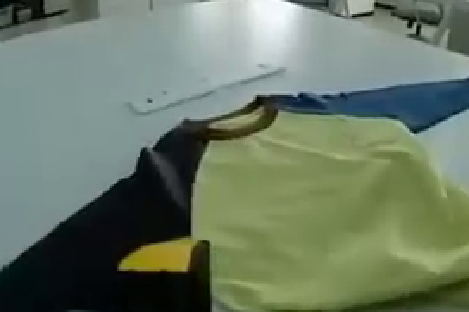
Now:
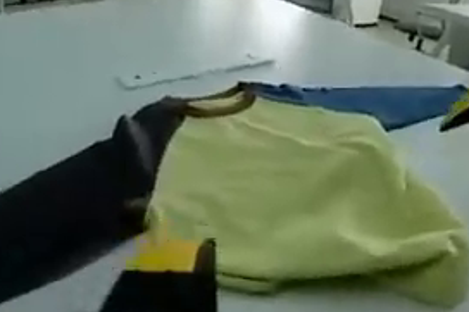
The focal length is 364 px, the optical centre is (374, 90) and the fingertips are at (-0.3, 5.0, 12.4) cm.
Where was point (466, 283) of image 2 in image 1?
out of view
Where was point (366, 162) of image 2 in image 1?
[400, 171]
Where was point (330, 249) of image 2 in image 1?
[384, 270]
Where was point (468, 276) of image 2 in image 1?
out of view
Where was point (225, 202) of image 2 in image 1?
[265, 230]
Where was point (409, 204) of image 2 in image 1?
[451, 211]
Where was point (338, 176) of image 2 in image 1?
[377, 189]
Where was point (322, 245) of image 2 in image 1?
[375, 267]
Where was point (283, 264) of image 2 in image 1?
[338, 292]
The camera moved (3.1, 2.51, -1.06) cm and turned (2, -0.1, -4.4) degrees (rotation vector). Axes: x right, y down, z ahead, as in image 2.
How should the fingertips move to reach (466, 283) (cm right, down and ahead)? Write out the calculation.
In image 1: out of view, so can't triangulate
Depth by eye ≈ 25.9 cm
Right of the camera ≈ 7.5 cm
Down from the camera ≈ 15.7 cm
Offset = (right, down, depth) - fingertips = (7.5, 15.7, 25.9) - (-0.3, 5.0, 12.4) = (7.8, 10.7, 13.5) cm
Would the fingertips close on that exact spot? no
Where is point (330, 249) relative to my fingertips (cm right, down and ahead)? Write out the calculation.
In image 1: (384, 270)
Lens distortion: too large to triangulate
Depth by eye ≈ 25.2 cm
Right of the camera ≈ -3.3 cm
Down from the camera ≈ 11.9 cm
Offset = (right, down, depth) - fingertips = (-3.3, 11.9, 25.2) - (-0.3, 5.0, 12.4) = (-3.0, 6.9, 12.8) cm
Would the fingertips close on that exact spot? no
